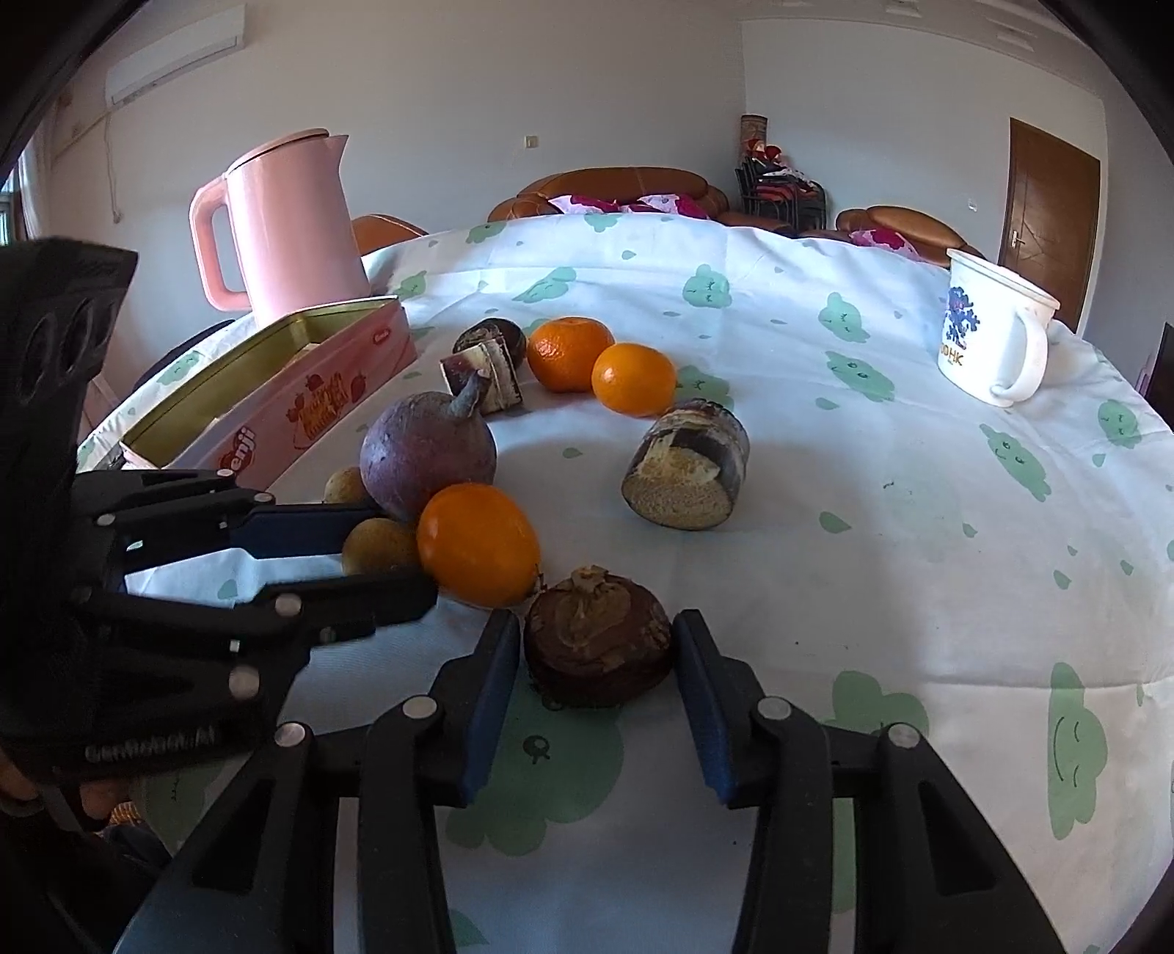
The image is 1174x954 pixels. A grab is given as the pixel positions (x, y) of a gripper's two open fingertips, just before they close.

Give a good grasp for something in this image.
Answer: [[613, 473], [769, 508]]

